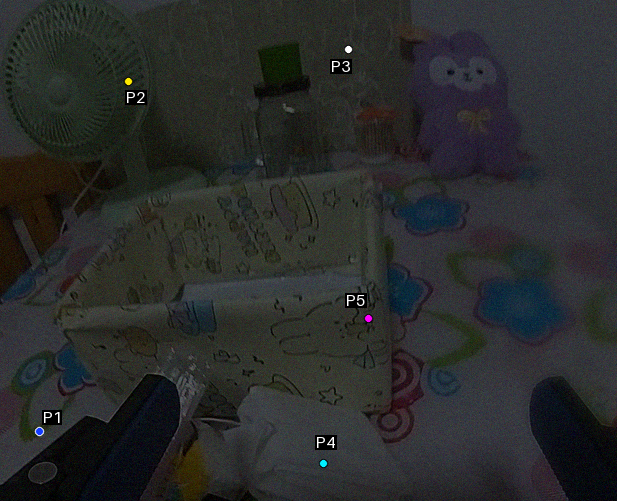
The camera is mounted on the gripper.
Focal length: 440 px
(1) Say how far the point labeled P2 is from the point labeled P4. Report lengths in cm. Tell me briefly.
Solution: Straight line: 44.5cm.
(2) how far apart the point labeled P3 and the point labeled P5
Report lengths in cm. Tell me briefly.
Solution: About 50.3cm.
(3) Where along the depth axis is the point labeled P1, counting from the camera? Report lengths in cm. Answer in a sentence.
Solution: The point labeled P1 sits about 27.2cm away.
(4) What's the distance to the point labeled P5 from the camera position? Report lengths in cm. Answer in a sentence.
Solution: The point labeled P5 sits about 20.4cm away.
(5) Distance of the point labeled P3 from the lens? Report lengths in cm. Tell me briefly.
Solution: Looks like 58.7cm.
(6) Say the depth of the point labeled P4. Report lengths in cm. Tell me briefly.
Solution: About 16.6cm from the camera.
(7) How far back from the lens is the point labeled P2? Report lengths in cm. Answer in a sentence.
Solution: Its depth is about 44.0cm.
